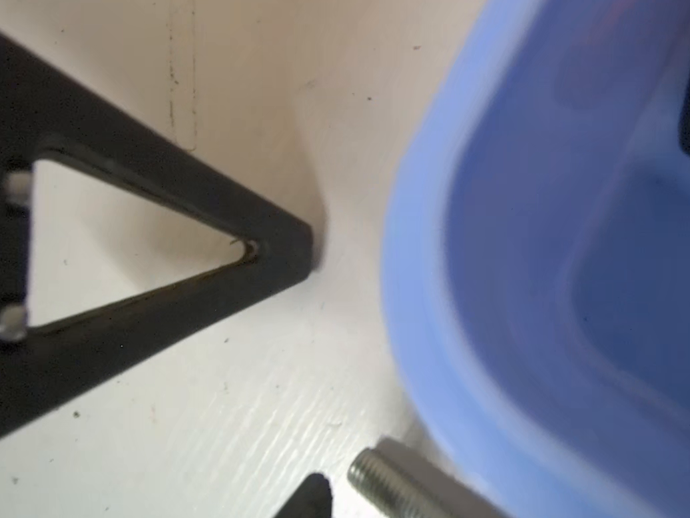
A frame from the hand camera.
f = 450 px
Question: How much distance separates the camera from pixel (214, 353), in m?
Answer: Depth: 0.155m.

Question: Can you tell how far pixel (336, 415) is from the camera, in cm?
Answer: 12.8cm, roughly.

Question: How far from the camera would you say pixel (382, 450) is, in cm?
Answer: Roughly 11.9cm from the viewpoint.

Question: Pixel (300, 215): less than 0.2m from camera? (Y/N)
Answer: Y

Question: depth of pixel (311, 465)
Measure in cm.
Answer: Pixel (311, 465) sits about 13.0cm away.

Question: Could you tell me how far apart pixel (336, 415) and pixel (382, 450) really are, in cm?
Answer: 1.6cm

